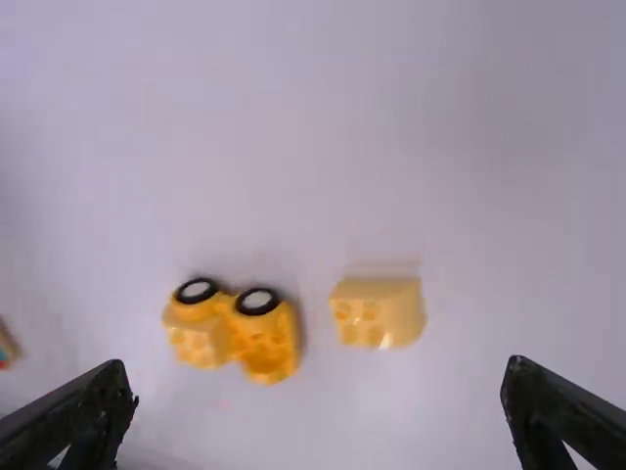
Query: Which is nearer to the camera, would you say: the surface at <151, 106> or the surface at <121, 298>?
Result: the surface at <151, 106>
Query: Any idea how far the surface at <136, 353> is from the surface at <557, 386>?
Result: 358 mm
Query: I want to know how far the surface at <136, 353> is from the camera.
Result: 353 mm
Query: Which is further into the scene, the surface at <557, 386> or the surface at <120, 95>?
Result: the surface at <120, 95>
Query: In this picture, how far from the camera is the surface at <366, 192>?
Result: 196 mm
